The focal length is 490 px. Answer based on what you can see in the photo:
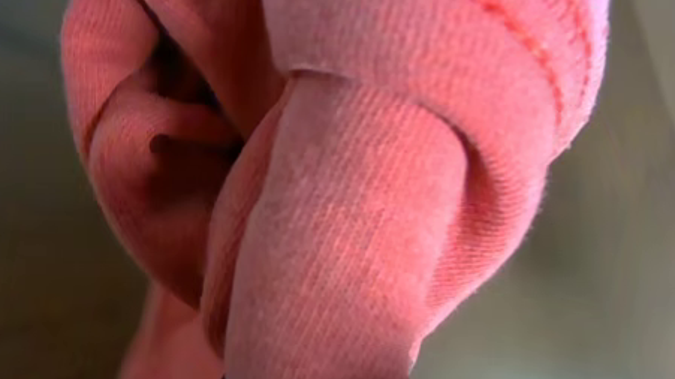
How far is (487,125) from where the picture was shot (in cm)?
9.2

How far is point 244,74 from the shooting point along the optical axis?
0.112m

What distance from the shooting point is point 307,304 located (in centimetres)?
7.9

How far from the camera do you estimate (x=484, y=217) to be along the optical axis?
0.100m

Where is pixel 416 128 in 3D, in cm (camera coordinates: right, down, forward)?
(1.4, -1.1, 8.8)

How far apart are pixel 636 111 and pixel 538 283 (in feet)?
1.288

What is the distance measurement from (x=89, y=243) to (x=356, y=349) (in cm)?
20.3

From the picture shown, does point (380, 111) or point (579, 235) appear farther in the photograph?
point (579, 235)

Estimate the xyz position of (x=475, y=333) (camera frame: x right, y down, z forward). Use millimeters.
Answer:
(111, 116, 400)

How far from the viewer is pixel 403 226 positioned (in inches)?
3.34

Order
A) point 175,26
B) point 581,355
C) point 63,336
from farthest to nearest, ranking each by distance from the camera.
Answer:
point 581,355
point 63,336
point 175,26

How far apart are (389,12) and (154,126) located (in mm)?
59

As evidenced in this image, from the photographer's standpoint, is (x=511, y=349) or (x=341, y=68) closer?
(x=341, y=68)

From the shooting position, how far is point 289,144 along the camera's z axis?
89mm

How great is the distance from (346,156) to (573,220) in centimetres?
51.8

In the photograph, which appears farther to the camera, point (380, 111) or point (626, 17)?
point (626, 17)

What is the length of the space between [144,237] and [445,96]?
76mm

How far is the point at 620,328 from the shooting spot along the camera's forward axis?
549mm

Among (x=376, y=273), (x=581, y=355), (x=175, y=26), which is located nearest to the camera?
(x=376, y=273)

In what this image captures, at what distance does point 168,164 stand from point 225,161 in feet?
0.044

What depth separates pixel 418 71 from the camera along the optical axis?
0.087 metres

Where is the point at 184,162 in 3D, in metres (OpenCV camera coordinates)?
(-0.037, -0.006, 0.116)

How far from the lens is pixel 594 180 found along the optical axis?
1.915ft
